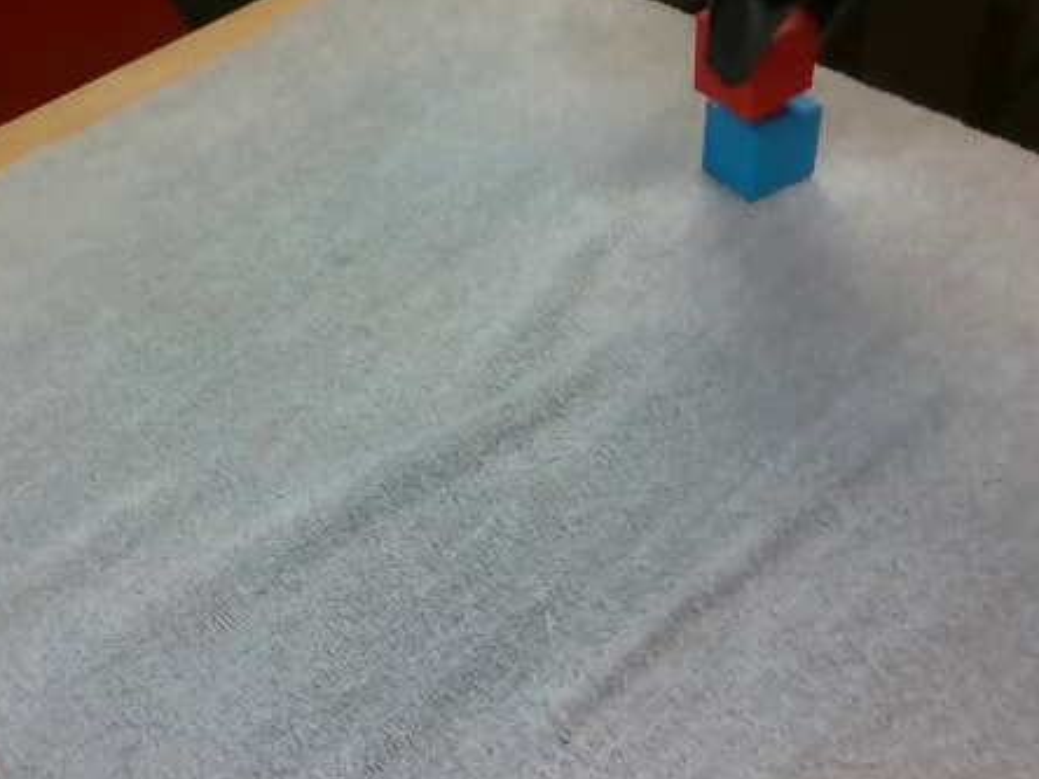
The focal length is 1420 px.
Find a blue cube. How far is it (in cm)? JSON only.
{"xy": [757, 157], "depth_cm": 68.0}
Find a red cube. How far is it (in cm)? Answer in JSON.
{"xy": [782, 76], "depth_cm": 65.6}
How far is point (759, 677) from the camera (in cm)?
49.8
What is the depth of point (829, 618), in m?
0.514
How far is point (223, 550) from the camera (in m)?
0.551
